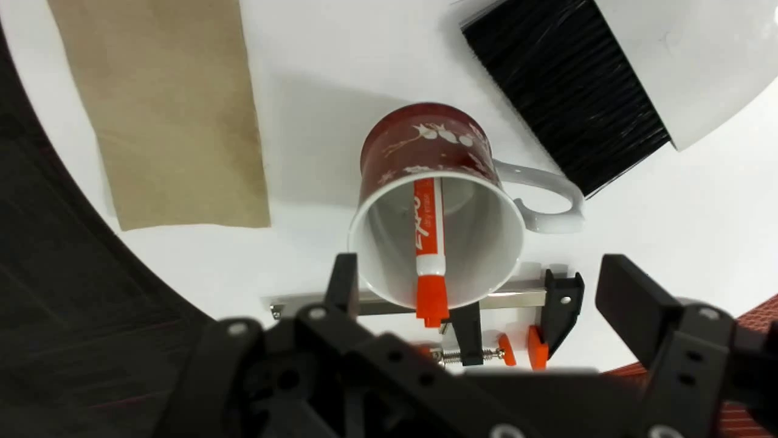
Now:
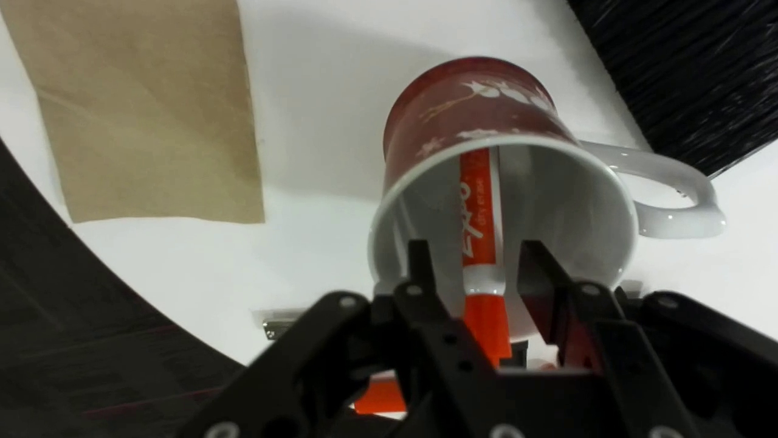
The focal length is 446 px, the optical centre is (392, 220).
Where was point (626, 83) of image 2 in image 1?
[532, 121]
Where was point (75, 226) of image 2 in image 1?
[122, 233]
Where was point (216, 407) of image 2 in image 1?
on the gripper
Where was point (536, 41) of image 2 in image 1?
[468, 91]
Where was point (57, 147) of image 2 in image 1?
[111, 174]
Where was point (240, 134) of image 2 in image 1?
[252, 161]
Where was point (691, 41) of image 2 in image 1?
[573, 93]
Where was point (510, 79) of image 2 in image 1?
[448, 121]
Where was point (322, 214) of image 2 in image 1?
[315, 219]
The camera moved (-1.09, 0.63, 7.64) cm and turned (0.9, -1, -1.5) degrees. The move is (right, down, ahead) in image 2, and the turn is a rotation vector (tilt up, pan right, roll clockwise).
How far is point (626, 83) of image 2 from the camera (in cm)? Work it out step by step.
Same point in image 1: (532, 121)
Lens distortion: small
Without the rotation = (532, 121) rotated by (-0.9, 1, 1.5) degrees = (543, 132)
Disparity in x = 543 - 626 = -83 px
Pixels from centre = 543 - 392 = 151 px
Depth = (focal length · move right - pixels from centre · move ahead) / disparity = (446 · (-1.09) - 151 · 7.64) / (-83) = (-486.14 - 1153.64) / (-83) = -1639.78 / (-83) = 19.8 cm
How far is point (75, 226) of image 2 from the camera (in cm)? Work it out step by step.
Same point in image 1: (122, 233)
Lens distortion: small
Without the rotation = (122, 233) rotated by (-0.9, 1, 1.5) degrees = (132, 233)
Disparity in x = 132 - 75 = 57 px
Pixels from centre = 132 - 392 = -260 px
Depth = (focal length · move right - pixels from centre · move ahead) / disparity = (446 · (-1.09) - (-260) · 7.64) / 57 = (-486.14 - (-1986.4)) / 57 = 1500.26 / 57 = 26.3 cm
